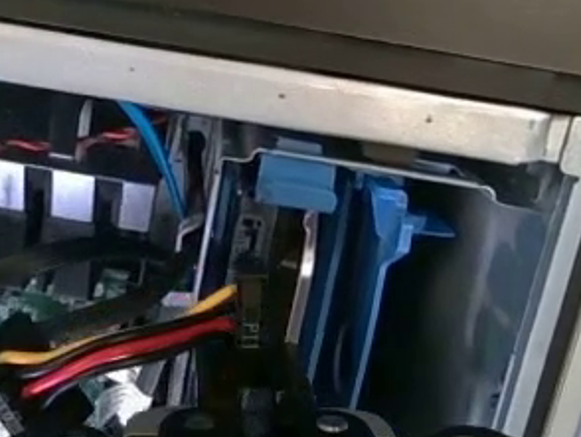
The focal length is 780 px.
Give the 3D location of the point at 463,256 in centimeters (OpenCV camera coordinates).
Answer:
(4.5, 1.0, 21.5)

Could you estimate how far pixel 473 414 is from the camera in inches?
7.93

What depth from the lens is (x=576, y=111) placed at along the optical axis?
0.153m

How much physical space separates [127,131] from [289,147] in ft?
0.209

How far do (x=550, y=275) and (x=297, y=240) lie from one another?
0.052 metres

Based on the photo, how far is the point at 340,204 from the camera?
213 millimetres

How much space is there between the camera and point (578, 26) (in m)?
0.147

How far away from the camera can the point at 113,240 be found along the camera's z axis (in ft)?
0.758

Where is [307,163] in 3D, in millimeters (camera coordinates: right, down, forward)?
(3, -12, 167)

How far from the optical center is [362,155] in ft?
0.552

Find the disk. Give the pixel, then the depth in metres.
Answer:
(285, 262), 0.177 metres

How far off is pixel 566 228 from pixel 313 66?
0.195ft

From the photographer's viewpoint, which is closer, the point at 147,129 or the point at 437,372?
the point at 147,129

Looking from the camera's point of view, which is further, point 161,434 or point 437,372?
point 437,372

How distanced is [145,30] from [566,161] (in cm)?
8.4

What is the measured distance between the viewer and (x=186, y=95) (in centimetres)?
14.5

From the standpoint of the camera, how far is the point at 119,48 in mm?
141
